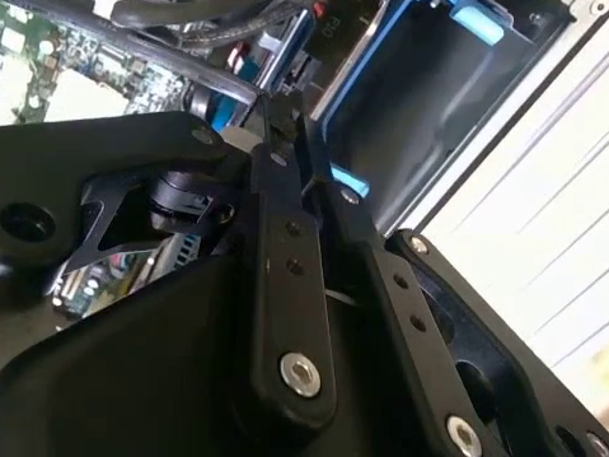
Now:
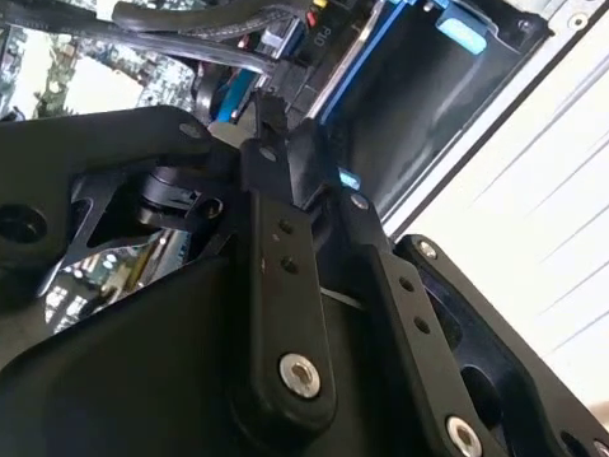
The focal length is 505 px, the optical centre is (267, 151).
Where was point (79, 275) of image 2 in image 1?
[58, 303]
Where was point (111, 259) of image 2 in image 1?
[92, 284]
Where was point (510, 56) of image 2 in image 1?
[526, 47]
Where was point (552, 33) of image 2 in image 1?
[573, 19]
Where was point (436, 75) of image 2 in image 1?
[439, 78]
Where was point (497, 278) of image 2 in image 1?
[494, 295]
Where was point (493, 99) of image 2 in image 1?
[512, 92]
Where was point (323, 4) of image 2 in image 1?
out of view
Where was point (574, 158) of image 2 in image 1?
[567, 169]
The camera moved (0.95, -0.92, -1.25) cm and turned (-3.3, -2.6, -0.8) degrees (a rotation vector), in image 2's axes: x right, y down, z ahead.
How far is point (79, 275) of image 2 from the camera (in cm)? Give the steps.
Match in image 1: (58, 303)
Lens distortion: small
Corrected for the turn = (58, 303) rotated by (3.3, 2.6, 0.8) degrees = (85, 267)
Disparity in y = 267 - 275 = -8 px, too small to triangulate
Depth: about 43.3 cm
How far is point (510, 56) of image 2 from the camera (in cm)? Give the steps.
Match in image 1: (526, 47)
Lens distortion: small
Corrected for the turn = (526, 47) rotated by (3.3, 2.6, 0.8) degrees = (561, 17)
Disparity in x = 561 - 510 = 51 px
Pixels from centre = 561 - 267 = 294 px
Depth = (focal length * move right - pixels from centre * move ahead) / disparity = (505 * 0.95 - 294 * (-1.25)) / 51 = (479.75 - (-367.5)) / 51 = 847.25 / 51 = 16.6 cm
